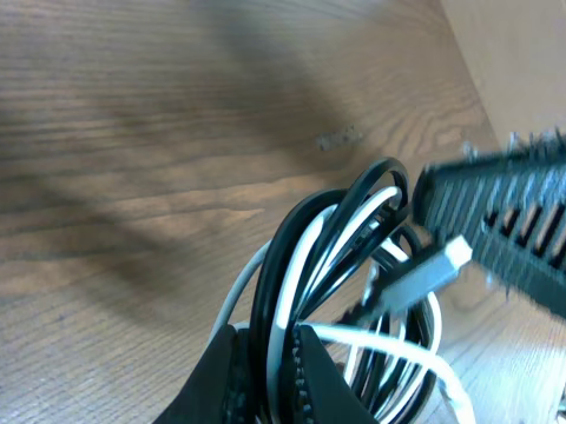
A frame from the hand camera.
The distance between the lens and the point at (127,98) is 10.0 inches.
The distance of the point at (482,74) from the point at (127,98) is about 28.5 inches.
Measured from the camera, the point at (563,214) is 4.2 inches away.
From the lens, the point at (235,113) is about 12.5 inches away.
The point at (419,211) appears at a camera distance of 4.4 inches.
